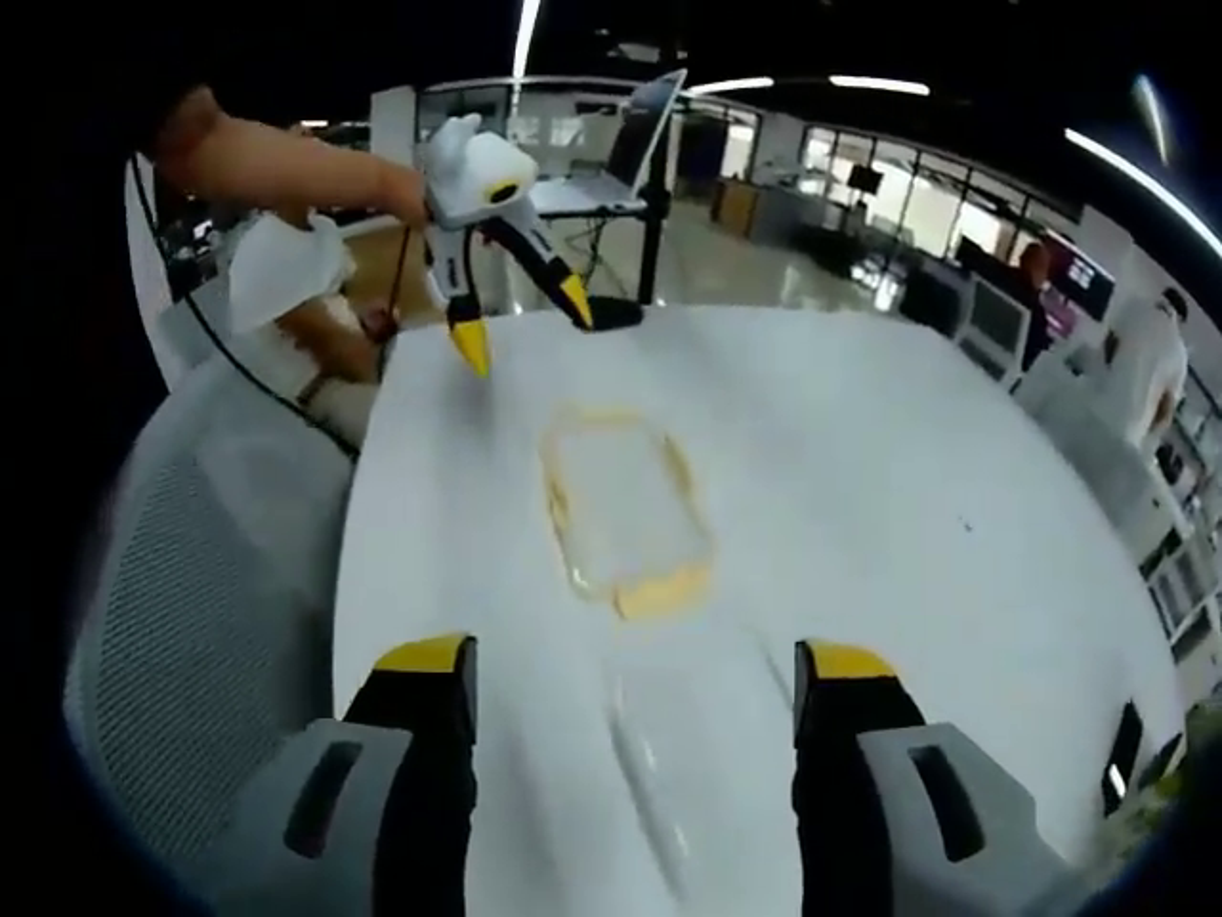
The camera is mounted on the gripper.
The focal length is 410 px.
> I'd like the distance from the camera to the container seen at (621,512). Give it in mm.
307 millimeters.
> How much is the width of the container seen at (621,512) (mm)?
119 millimeters.
